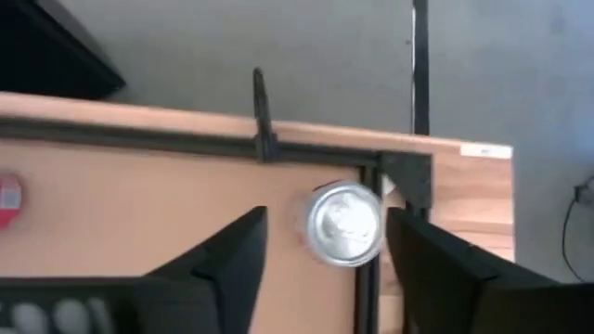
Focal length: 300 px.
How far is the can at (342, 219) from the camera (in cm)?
23.6
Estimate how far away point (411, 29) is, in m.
1.239
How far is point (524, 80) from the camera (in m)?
1.238
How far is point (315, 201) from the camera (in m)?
0.245
